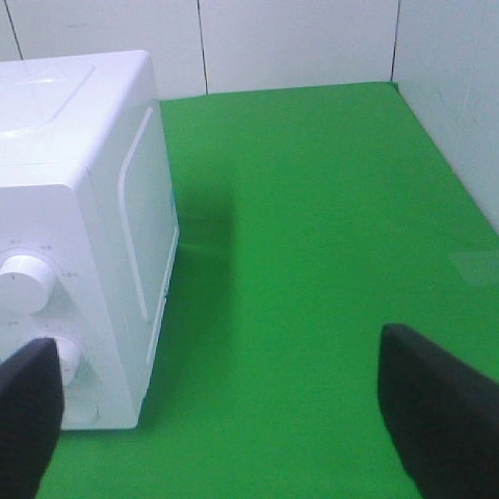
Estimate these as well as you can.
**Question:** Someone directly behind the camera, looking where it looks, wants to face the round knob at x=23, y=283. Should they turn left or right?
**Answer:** Left

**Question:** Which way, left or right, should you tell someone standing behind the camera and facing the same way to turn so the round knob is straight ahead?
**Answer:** Left

